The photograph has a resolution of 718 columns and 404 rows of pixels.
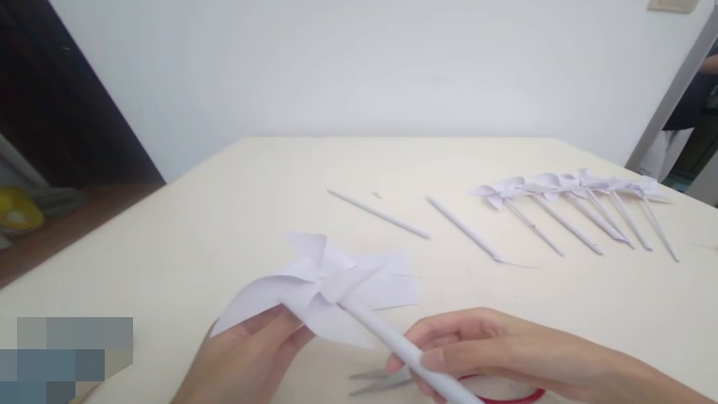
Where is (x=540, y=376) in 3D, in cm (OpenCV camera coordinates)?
(10.1, 13.2, 14.9)

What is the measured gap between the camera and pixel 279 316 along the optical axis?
214mm

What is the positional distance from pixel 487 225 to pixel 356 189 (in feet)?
0.835

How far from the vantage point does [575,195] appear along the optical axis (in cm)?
47.5

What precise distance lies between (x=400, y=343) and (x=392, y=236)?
0.233 m

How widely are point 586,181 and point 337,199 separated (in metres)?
0.474

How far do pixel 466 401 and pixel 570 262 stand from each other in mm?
268

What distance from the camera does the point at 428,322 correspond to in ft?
0.658

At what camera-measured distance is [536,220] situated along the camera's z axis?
1.350ft

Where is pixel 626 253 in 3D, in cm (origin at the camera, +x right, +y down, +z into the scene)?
(35.3, 9.3, 32.2)

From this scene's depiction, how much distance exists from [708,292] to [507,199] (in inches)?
11.84

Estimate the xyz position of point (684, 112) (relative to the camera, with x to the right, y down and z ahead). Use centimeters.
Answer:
(155.9, -58.5, 110.3)

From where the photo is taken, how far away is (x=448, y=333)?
19.7 centimetres

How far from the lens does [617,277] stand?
0.938 feet

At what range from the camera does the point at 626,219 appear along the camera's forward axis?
0.388 metres

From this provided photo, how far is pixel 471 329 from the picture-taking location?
0.616 ft

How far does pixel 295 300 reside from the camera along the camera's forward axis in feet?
0.693
